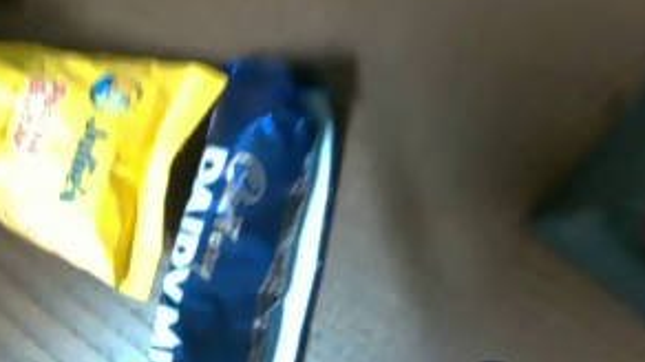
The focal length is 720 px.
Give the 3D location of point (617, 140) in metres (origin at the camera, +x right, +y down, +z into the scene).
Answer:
(0.074, -0.011, 0.191)

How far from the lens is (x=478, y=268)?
19.5 centimetres

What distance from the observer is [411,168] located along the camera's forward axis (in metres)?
0.199

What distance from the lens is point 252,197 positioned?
182 millimetres

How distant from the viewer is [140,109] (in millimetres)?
193

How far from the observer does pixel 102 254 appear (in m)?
0.184

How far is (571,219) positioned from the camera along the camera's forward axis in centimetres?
19.1

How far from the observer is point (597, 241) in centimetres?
19.0

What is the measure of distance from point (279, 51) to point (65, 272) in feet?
0.304

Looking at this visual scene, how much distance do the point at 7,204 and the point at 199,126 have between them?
58 mm

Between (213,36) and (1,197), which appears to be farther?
(213,36)

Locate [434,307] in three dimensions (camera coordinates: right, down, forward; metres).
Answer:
(0.029, 0.033, 0.196)

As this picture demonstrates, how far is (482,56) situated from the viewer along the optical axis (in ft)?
0.649

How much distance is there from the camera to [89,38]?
0.213m

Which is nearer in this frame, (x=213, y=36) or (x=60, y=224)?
(x=60, y=224)

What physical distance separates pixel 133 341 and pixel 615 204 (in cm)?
13.6

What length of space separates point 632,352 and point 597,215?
3.5 centimetres

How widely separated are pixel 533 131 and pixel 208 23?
0.095m

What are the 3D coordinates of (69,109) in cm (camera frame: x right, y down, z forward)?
(-6.9, -1.9, 18.7)

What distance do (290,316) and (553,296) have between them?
0.223 feet
